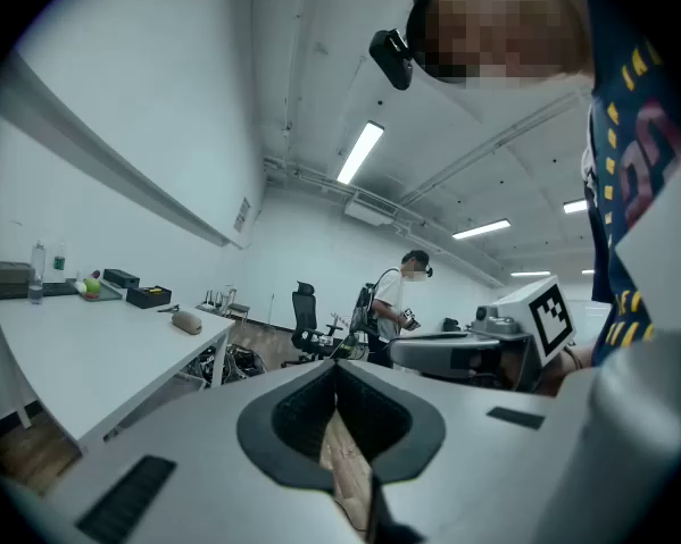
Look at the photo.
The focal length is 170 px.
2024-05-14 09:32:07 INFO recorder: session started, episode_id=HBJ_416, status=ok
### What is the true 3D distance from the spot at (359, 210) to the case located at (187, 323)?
3.2 m

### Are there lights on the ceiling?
Yes, several bright rectangular lights are on the ceiling.

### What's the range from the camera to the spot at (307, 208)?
3.5 m

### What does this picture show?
A fisheye view from a gripper shows a white-walled room with a table of assorted items on the left, an office chair and a person in a white shirt in the background, and another person close by on the right.

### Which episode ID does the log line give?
HBJ_416

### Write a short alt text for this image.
Wide-angle gripper camera view of a bright indoor workspace with two people, a white table and an office chair.

